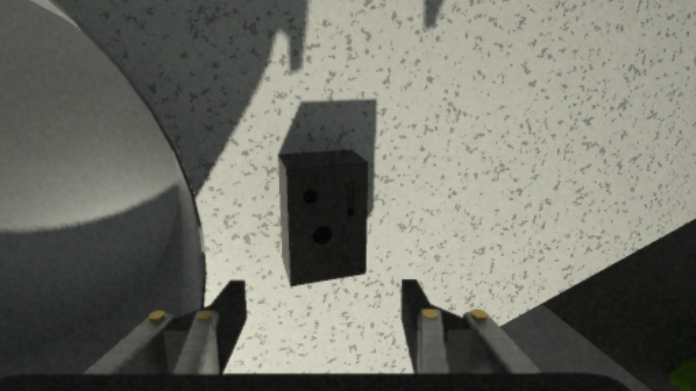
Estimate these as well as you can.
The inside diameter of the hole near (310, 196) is 0.8 cm.
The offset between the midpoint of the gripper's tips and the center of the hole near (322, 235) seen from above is 1.7 cm.
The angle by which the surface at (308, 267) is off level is 0°.
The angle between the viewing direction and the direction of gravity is 28°.
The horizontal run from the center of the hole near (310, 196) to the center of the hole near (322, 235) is 2.4 cm.
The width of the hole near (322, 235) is 1.1 cm.
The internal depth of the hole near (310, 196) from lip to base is 1.2 cm.
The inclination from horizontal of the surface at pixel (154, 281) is 78°.
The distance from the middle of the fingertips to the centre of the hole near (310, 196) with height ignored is 1.9 cm.
